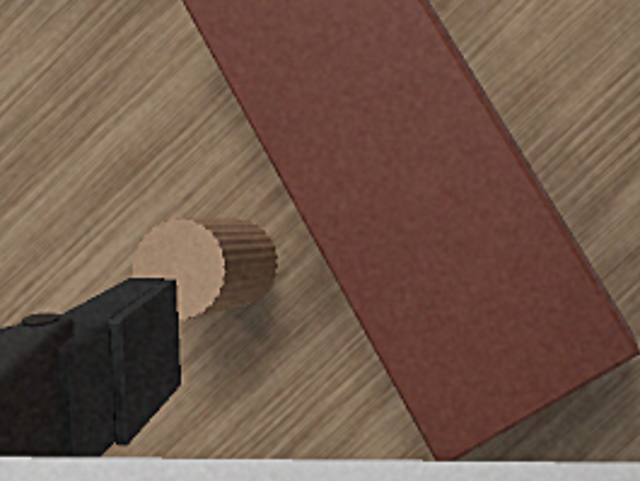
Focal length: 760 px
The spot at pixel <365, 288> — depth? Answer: 0.169 m.
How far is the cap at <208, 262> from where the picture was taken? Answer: 0.190 m.
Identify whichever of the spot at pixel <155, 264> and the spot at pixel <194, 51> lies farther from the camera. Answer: The spot at pixel <194, 51>.
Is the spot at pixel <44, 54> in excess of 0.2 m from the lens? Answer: Yep.
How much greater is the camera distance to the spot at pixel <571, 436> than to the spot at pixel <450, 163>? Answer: 0.029 m.
